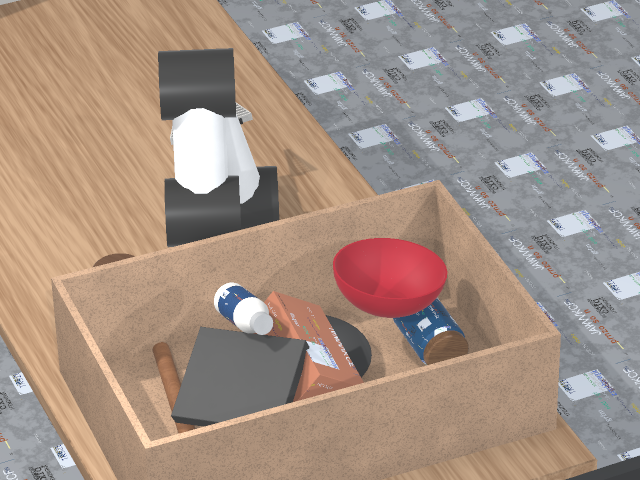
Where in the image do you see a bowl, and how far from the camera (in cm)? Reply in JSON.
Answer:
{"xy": [389, 276], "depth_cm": 388.6}

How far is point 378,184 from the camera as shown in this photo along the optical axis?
527.8cm

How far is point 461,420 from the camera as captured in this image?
11.971ft

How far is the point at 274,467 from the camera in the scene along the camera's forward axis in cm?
356.0

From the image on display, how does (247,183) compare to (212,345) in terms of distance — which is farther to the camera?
(247,183)

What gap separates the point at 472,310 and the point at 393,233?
166mm

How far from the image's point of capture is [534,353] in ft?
11.91

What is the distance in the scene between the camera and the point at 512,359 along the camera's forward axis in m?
3.62

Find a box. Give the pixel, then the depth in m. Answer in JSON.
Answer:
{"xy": [237, 376], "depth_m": 3.670}

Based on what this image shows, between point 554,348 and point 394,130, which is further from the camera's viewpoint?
point 394,130

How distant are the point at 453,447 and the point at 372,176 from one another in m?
1.68

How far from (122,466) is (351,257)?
1.623ft

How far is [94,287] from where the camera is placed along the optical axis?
377.6 cm

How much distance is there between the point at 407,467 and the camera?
365.8 centimetres

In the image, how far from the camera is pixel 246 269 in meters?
3.87

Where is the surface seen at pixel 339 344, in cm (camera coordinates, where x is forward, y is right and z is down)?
(376.0, 2.8, 14.8)

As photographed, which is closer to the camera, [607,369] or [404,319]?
[404,319]

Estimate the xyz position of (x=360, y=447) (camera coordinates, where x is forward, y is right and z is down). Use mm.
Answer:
(3602, 55, 281)

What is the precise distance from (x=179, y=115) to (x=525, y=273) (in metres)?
1.36
